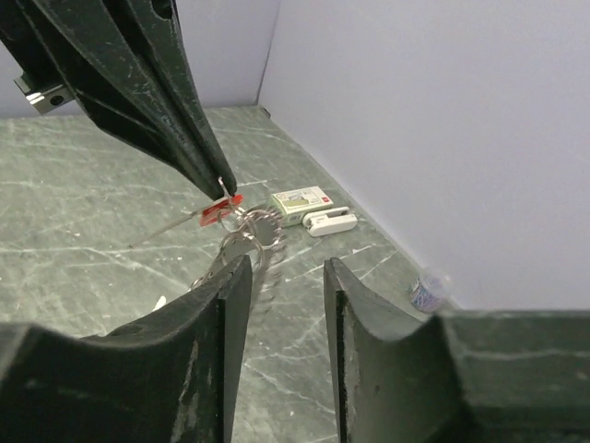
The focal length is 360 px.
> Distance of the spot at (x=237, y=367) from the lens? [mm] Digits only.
125
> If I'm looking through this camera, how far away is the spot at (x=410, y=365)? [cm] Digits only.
4.6
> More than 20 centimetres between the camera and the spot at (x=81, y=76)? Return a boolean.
False
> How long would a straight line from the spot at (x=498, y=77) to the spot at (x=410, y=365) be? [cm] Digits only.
59.4
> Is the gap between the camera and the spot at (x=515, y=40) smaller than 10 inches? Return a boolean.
False
